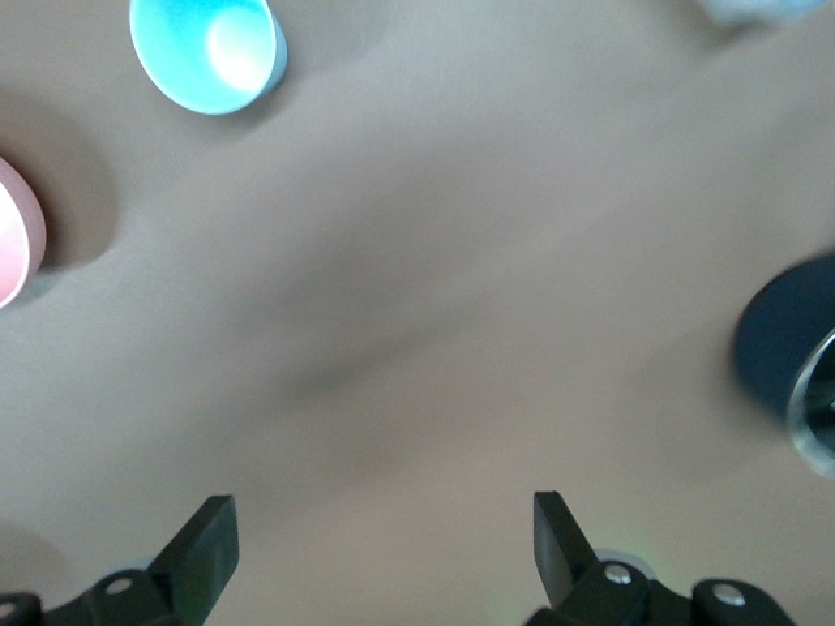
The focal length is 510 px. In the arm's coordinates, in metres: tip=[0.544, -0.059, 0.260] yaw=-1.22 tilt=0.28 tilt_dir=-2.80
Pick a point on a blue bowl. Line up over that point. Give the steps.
Blue bowl: pixel (213, 55)
Where the gripper would land: (403, 264)
Gap right in the image ~ -0.124 m
Gap up in the image ~ 0.151 m
Image right, in the arm's axes = (cos(yaw), sin(yaw)) = (cos(-1.22), sin(-1.22)) = (0.344, -0.939)
Image up, in the arm's axes = (-sin(yaw), cos(yaw)) = (0.939, 0.344)
Move = gap right * image right + gap up * image up = -0.124 * (0.344, -0.939) + 0.151 * (0.939, 0.344) = (0.099, 0.168) m
Target = tip + move = (0.544, -0.059) + (0.099, 0.168) = (0.643, 0.109) m
Distance to move = sqrt(0.099**2 + 0.168**2) = 0.195 m
Lined up before moving (within 0.02 m)? 0.195 >= 0.02, so no
